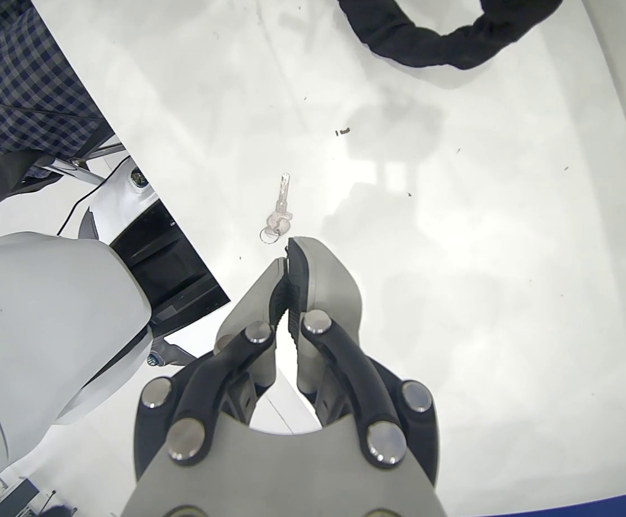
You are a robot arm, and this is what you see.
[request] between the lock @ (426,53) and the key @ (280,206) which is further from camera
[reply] Comparing how far the lock @ (426,53) and the key @ (280,206) are from the camera, the farther is the key.
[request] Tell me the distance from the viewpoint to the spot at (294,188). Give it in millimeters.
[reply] The spot at (294,188) sits 256 millimeters from the camera.
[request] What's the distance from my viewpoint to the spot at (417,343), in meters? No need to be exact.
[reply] The spot at (417,343) appears at a camera distance of 0.28 meters.
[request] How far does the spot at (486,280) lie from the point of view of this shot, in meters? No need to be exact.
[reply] From where the picture was taken, the spot at (486,280) is about 0.24 meters away.
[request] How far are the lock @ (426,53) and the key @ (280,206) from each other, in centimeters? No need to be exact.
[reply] The distance from the lock @ (426,53) to the key @ (280,206) is 17 centimeters.
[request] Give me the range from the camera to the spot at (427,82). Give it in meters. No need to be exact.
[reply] The spot at (427,82) has a depth from the camera of 0.20 meters.
